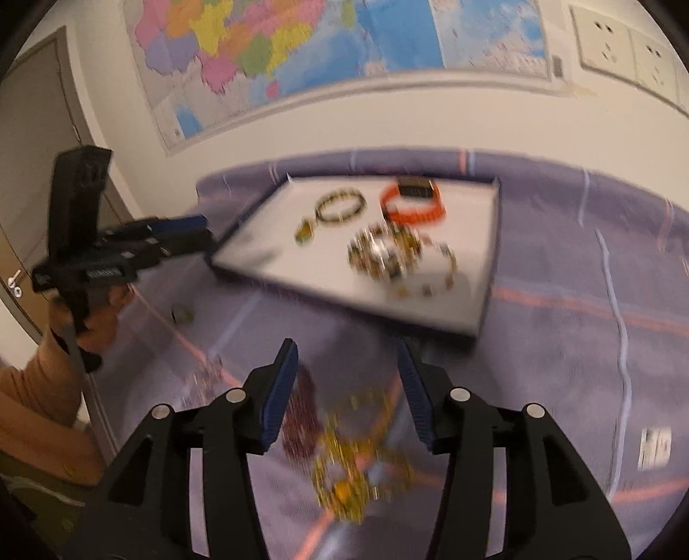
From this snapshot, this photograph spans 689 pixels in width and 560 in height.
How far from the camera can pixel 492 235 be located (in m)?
0.213

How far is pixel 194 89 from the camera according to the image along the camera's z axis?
0.403 metres

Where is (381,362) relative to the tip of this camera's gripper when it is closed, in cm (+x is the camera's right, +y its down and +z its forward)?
(2.3, 2.3, 4.7)

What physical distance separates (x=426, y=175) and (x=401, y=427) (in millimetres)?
253

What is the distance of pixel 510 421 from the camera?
65 mm

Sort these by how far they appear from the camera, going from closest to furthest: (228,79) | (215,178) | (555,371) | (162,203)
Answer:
1. (555,371)
2. (228,79)
3. (215,178)
4. (162,203)

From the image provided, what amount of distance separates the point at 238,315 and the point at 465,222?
0.802ft

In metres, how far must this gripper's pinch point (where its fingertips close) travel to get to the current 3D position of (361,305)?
0.054

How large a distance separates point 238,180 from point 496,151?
0.497 m

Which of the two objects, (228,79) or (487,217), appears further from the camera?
(228,79)

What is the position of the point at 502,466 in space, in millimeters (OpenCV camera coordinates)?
(88, 107, 101)

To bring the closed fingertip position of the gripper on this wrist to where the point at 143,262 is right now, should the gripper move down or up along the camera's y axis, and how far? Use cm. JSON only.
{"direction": "up", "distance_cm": 4.7}

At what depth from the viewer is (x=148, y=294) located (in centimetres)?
32.4

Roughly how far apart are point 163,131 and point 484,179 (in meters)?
0.831

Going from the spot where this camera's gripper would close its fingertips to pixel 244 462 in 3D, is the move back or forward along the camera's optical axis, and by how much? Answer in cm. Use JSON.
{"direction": "back", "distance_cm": 7.4}

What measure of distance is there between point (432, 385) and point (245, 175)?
0.544 meters

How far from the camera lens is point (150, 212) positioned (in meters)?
1.046

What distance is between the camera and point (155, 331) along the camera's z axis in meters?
0.259

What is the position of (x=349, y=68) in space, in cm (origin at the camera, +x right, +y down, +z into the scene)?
(0.4, -28.8, 28.1)

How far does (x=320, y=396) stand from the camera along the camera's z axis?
0.168m

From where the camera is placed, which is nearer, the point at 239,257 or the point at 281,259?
the point at 281,259

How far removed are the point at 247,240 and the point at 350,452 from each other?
0.285 m

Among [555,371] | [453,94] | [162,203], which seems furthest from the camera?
[162,203]

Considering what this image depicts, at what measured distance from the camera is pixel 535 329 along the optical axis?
0.155 metres

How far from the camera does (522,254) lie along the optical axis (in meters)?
0.206

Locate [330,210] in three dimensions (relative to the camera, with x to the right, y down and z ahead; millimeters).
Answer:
(-20, -82, 318)

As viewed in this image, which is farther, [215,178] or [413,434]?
[215,178]
